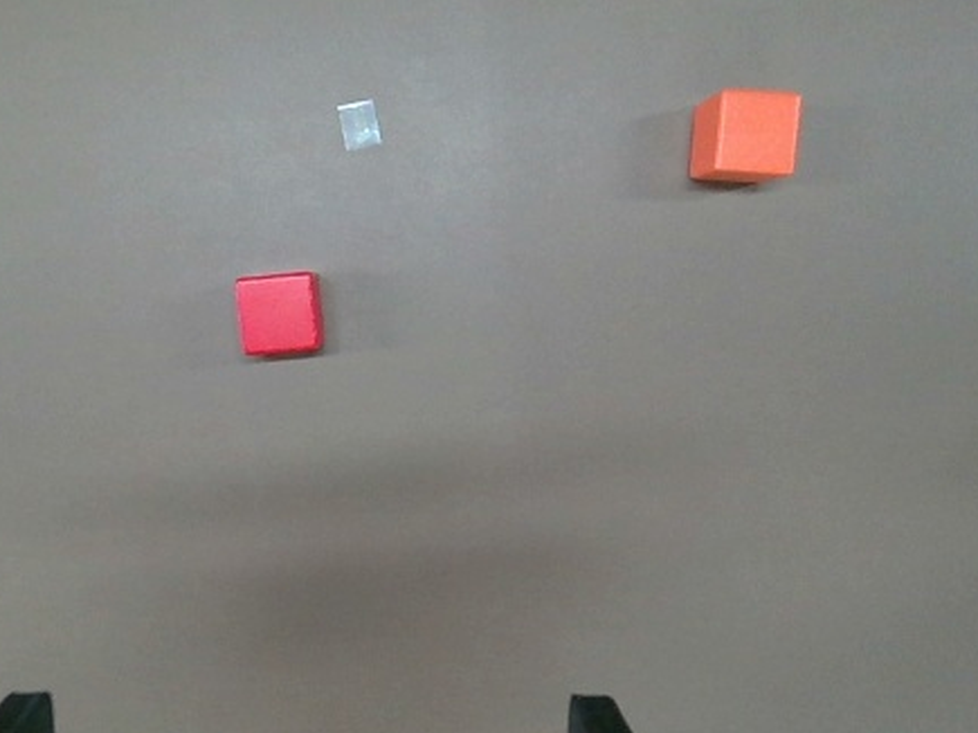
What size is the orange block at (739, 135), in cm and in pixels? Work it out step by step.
Actual size ≈ 6.3 cm
Opposite edges: (692, 133), (798, 138)
Size in the image = √((798 - 692)² + (138 - 133)²) = 106 px
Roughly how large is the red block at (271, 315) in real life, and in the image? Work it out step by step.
Actual size ≈ 5.3 cm
Opposite edges: (238, 319), (321, 311)
Size in the image = √((321 - 238)² + (319 - 311)²) = 83 px
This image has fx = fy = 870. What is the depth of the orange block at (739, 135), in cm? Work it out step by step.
Depth = focal length · actual size / size in the image = 870 · 6.3 / 106 = 51.7 cm
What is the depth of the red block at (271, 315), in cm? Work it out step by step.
Depth = focal length · actual size / size in the image = 870 · 5.3 / 83 = 55.6 cm
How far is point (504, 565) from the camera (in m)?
0.618
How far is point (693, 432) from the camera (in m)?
0.604
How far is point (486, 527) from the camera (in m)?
0.615
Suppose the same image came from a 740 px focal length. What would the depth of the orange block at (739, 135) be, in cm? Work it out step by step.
Depth = focal length · actual size / size in the image = 740 · 6.3 / 106 = 44.0 cm
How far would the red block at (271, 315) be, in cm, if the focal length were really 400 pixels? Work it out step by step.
Depth = focal length · actual size / size in the image = 400 · 5.3 / 83 = 25.5 cm
